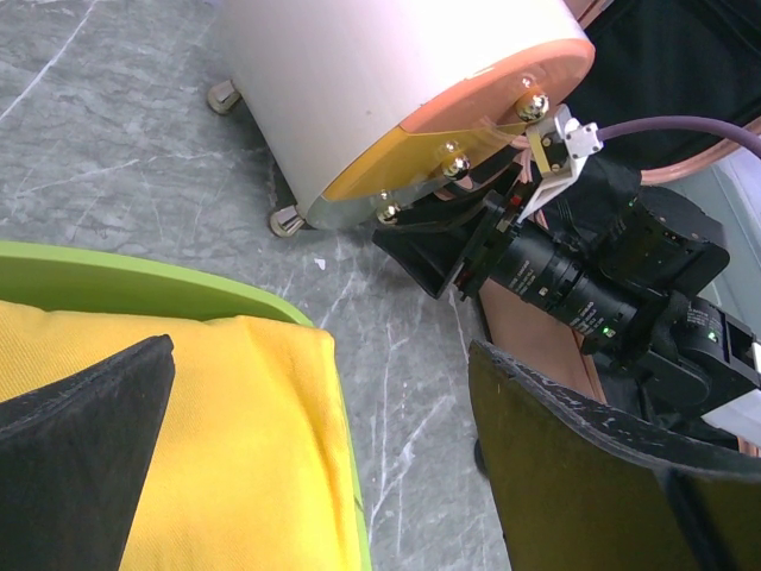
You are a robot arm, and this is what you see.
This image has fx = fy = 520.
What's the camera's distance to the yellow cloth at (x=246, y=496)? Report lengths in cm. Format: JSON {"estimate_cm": 25.8}
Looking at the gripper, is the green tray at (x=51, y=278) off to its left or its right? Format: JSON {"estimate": "left"}
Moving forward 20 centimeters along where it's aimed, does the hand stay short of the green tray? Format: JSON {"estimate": false}
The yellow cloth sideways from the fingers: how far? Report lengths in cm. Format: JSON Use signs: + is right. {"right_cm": -4.0}
